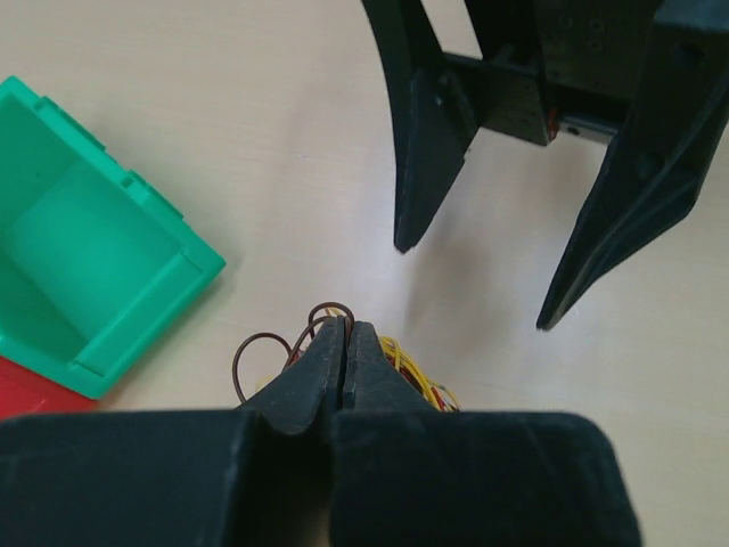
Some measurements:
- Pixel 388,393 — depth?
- 8.5 cm
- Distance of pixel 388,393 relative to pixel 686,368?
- 28.2 cm
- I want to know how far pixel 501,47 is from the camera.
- 18.4 cm
